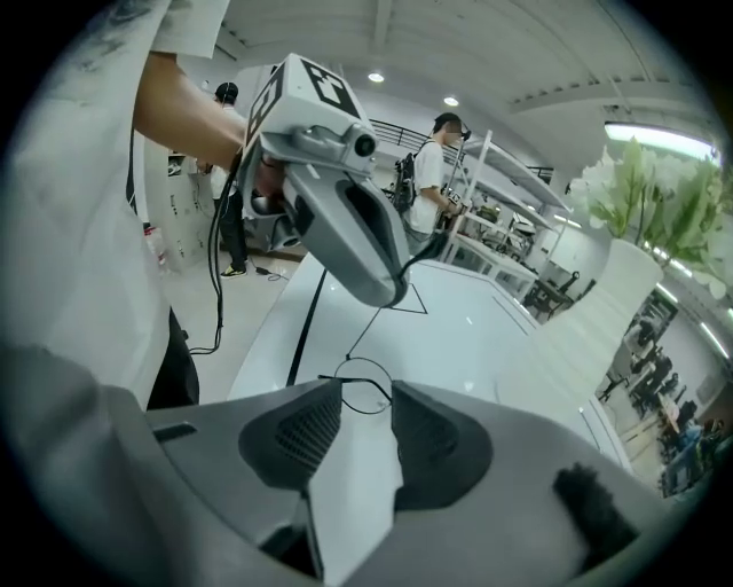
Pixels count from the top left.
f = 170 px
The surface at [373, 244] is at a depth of 9.9 cm.
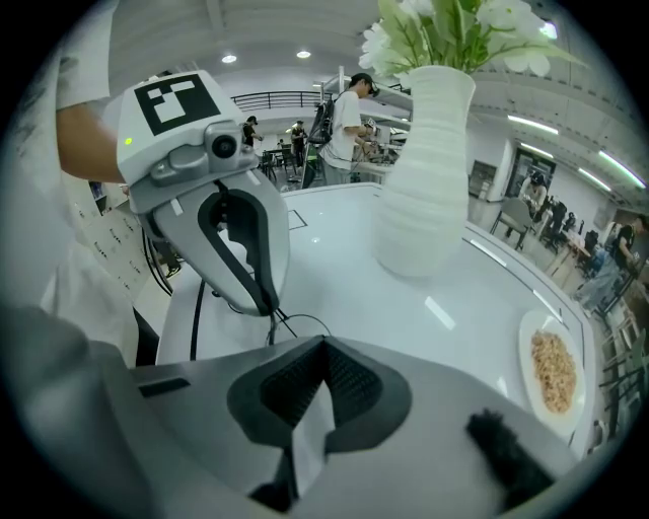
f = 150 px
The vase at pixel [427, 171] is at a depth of 9.9 cm.
